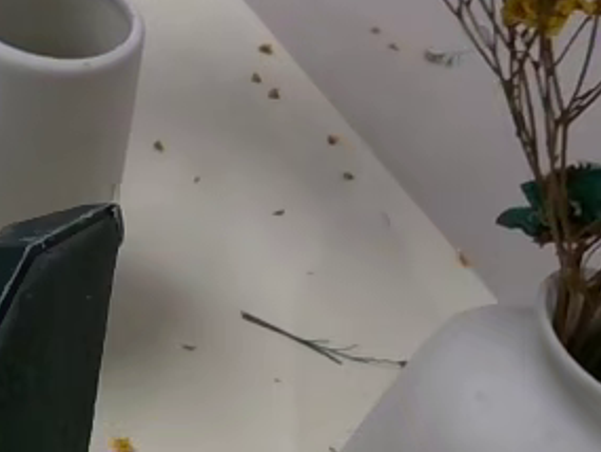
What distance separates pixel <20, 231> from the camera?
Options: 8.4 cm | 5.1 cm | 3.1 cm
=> 8.4 cm
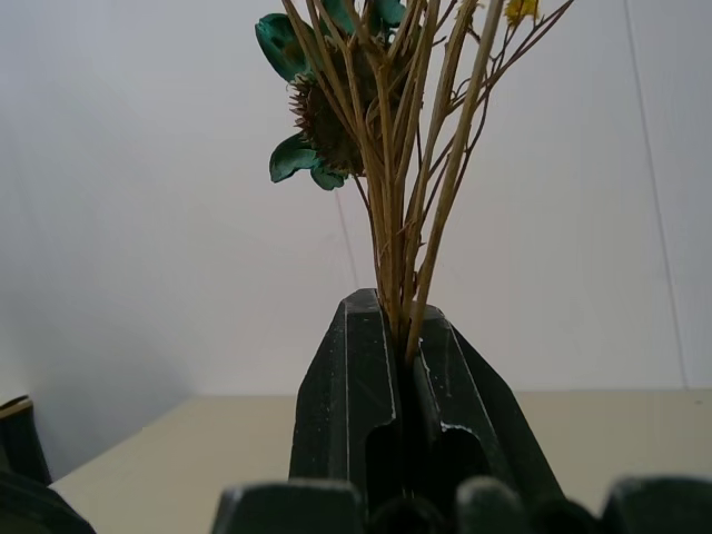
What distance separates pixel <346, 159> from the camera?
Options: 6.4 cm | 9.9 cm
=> 9.9 cm
